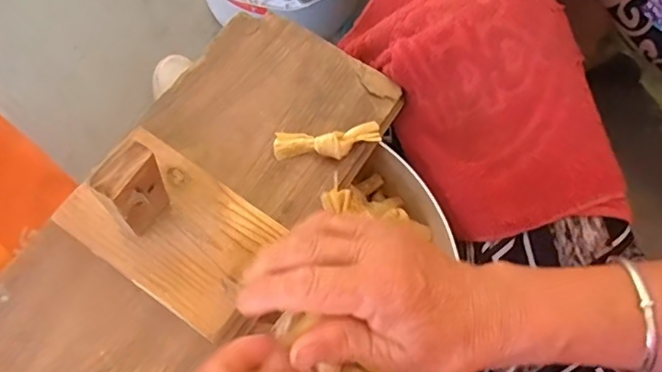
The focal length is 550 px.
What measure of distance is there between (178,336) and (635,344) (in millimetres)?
279

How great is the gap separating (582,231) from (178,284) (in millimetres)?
296

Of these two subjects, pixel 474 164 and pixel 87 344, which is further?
pixel 474 164

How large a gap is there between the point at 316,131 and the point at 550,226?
0.632 feet

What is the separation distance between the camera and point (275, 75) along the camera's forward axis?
1.492 ft

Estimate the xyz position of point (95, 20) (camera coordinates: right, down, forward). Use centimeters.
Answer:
(-35.7, -25.1, 83.8)

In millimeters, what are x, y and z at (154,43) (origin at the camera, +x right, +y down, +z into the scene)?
(-262, -212, 823)

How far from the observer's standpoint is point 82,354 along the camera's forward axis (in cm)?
36.7

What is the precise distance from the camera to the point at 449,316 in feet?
0.92

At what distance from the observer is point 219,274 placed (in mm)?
370

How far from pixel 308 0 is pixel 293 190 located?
408mm

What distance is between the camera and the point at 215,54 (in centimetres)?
45.7

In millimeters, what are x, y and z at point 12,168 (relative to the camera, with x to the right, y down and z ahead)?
(-285, -15, 493)

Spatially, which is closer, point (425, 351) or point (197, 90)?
point (425, 351)

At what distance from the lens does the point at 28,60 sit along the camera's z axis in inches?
32.12

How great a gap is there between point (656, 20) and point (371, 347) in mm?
415

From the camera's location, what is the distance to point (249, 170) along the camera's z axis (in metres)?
0.42

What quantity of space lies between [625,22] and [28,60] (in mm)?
783

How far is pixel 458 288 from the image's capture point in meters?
0.29

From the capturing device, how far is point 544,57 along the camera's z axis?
0.41 metres

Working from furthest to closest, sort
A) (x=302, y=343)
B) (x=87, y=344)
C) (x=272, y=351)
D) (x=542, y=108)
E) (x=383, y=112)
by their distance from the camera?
(x=383, y=112), (x=542, y=108), (x=87, y=344), (x=272, y=351), (x=302, y=343)

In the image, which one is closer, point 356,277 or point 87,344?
point 356,277

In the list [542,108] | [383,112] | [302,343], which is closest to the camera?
[302,343]
